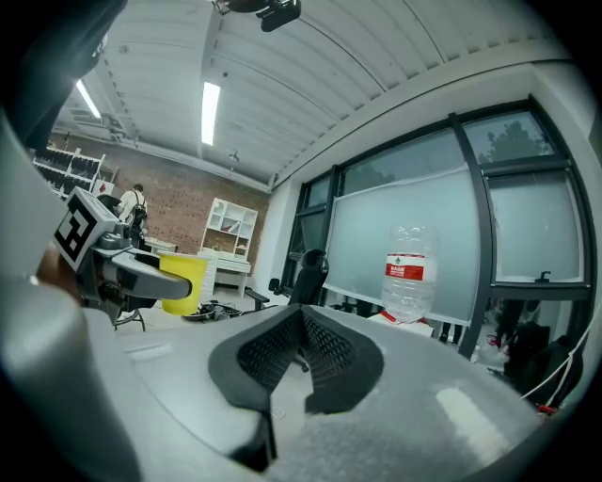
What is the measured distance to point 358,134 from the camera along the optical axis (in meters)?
1.38

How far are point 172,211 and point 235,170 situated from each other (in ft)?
5.35

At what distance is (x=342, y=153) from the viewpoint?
175.0 centimetres

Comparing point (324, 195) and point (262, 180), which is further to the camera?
point (262, 180)

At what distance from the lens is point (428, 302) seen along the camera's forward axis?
16.75 inches

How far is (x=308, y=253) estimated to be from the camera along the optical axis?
41.92 inches

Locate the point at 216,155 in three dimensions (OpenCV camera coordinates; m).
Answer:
(-1.772, -1.703, 2.474)

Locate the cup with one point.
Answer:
(195,267)

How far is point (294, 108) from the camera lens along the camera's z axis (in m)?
1.43

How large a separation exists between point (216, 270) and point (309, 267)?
97.51 inches

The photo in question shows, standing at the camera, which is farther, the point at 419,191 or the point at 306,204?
the point at 306,204

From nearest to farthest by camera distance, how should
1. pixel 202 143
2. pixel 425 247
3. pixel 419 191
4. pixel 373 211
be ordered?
pixel 425 247
pixel 419 191
pixel 373 211
pixel 202 143

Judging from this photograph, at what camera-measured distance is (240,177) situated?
273.7 cm

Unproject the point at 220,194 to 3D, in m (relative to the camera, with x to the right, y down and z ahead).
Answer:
(-1.704, -0.903, 2.688)

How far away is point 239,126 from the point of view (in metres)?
1.76

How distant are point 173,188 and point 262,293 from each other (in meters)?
2.73

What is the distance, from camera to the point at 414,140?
43.36 inches

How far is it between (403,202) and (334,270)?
3.478 ft
